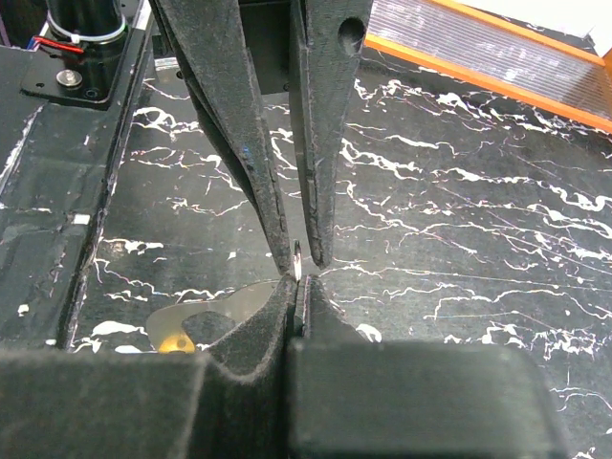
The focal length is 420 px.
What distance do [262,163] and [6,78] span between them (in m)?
0.356

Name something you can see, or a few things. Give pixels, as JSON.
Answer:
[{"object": "ring", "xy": [296, 252]}]

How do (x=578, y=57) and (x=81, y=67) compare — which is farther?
(x=578, y=57)

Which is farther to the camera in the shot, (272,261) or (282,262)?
(272,261)

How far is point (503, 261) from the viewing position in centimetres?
39.5

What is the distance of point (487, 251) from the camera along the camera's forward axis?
39.7cm

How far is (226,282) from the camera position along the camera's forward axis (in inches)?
12.38

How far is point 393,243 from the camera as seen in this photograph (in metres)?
0.374

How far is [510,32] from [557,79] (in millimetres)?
109

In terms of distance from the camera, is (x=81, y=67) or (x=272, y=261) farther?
(x=81, y=67)

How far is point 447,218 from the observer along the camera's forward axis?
0.407m

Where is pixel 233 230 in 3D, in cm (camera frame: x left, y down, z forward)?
(5.8, 0.1, 34.0)

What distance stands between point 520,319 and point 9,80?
49.4 cm

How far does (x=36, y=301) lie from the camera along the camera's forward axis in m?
0.277

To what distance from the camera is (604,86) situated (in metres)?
0.611

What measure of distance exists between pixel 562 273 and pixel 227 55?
41.8 cm

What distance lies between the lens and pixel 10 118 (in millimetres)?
344

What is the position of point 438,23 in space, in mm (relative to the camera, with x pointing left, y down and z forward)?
(-196, -303, 603)
